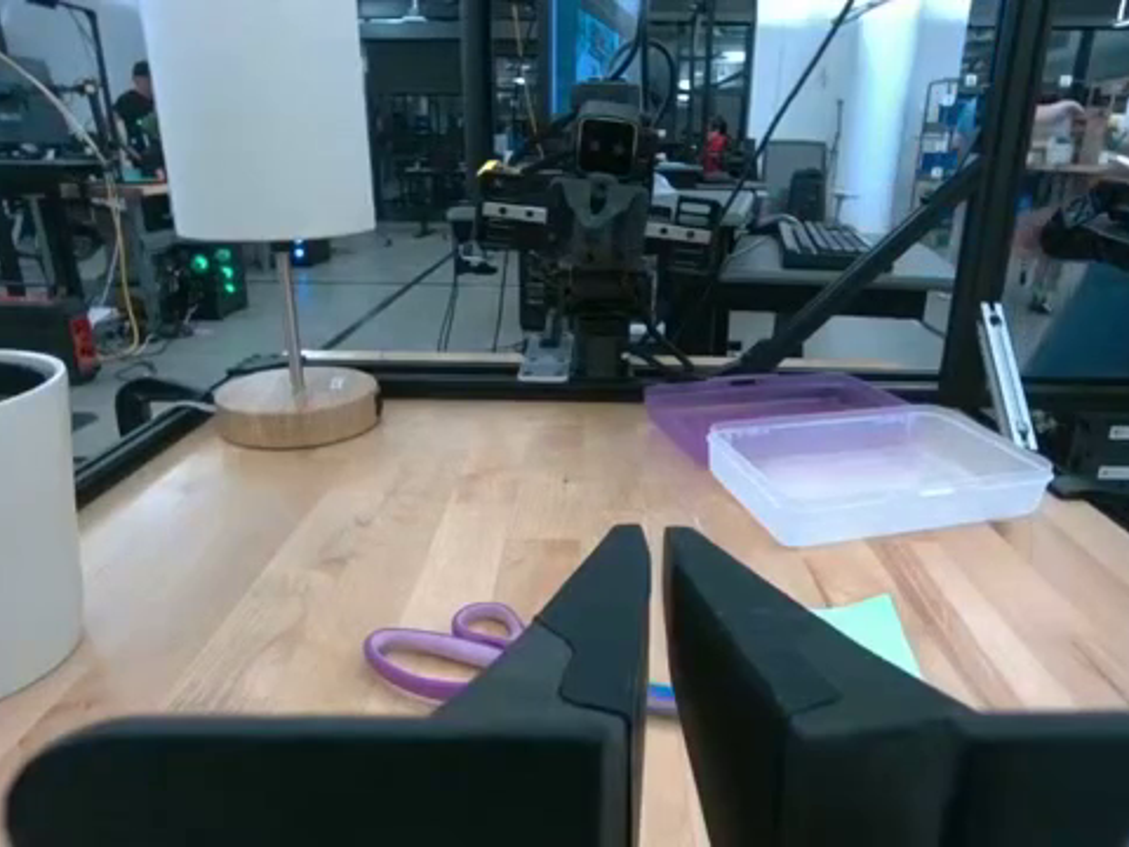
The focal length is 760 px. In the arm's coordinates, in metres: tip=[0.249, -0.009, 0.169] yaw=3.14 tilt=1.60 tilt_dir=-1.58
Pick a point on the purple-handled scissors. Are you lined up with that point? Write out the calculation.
Purple-handled scissors: at (473, 648)
Going straight down, the gripper lands: below the image
Gap right in the image: about -0.065 m
Gap up in the image: about 0.224 m
Image right, in the arm's axes = (cos(yaw), sin(yaw)) = (cos(3.14), sin(3.14)) = (-1.000, 0.002)
Image up, in the arm's axes = (-sin(yaw), cos(yaw)) = (-0.002, -1.000)
Move = gap right * image right + gap up * image up = -0.065 * (-1.000, 0.002) + 0.224 * (-0.002, -1.000) = (0.065, -0.224) m
Target = tip + move = (0.249, -0.009) + (0.065, -0.224) = (0.314, -0.233) m
Length of the move = sqrt(0.065^2 + (-0.224)^2) = 0.233 m
Lined up (within 0.02 m)? 0.233 >= 0.02, so no
